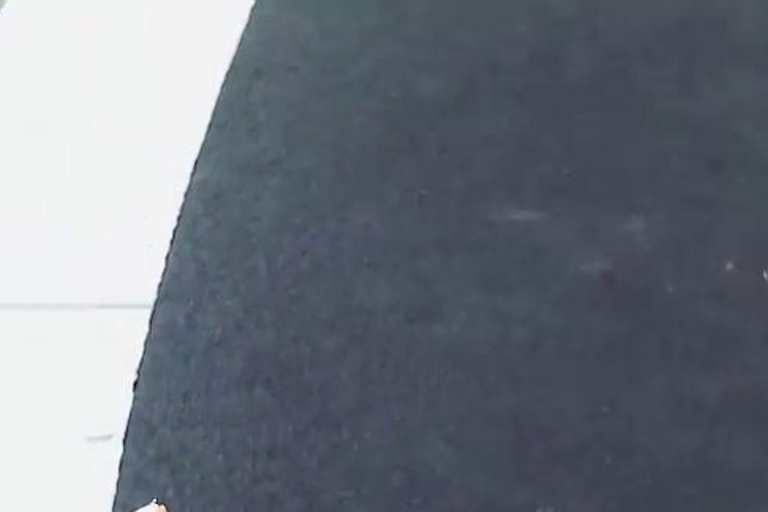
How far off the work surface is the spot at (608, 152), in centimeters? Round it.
about 0 cm

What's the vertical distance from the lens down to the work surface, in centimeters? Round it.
about 36 cm

